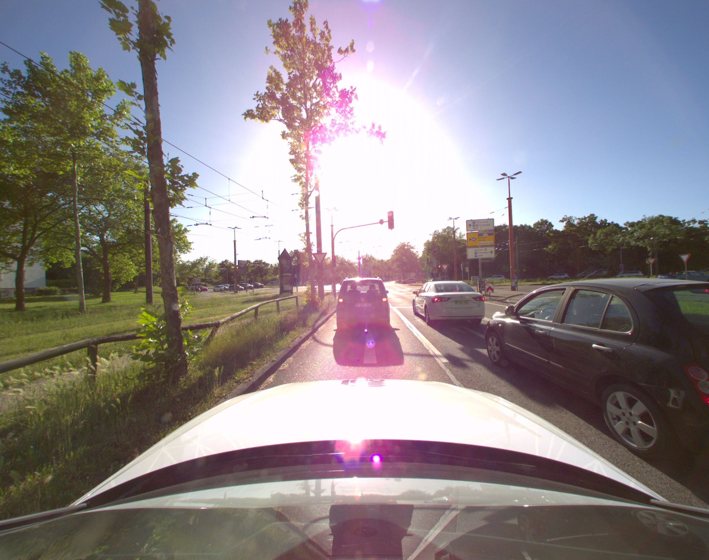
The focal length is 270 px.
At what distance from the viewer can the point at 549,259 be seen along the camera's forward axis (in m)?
63.9

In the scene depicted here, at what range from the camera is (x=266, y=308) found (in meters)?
14.7

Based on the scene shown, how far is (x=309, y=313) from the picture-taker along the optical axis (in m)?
9.71

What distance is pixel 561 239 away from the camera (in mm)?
64105

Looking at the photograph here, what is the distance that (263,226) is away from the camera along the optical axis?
22438 mm

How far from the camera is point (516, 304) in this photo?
425cm

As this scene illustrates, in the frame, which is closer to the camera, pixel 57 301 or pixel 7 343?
pixel 7 343

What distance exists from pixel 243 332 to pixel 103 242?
1258 inches

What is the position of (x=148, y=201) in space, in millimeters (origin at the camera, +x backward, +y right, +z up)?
(-3750, -2987, 1080)

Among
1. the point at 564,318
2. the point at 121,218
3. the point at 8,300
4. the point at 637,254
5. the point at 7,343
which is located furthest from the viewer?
the point at 637,254

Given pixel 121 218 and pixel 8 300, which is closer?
pixel 121 218

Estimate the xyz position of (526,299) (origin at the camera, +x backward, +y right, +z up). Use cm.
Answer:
(-400, 252, -31)

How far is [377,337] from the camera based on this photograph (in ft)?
24.5

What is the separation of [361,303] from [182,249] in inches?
1134

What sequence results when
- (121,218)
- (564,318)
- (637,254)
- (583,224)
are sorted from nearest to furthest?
(564,318) < (121,218) < (637,254) < (583,224)

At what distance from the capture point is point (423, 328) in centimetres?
822

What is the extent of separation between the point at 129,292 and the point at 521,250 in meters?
77.5

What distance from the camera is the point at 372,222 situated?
1725 cm

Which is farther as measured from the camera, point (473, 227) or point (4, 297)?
point (4, 297)

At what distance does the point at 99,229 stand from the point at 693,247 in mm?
91306

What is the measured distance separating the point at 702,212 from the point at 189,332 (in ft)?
168

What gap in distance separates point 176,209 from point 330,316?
7681mm

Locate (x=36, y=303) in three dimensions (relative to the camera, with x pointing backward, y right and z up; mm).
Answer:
(-27074, -32929, -2551)
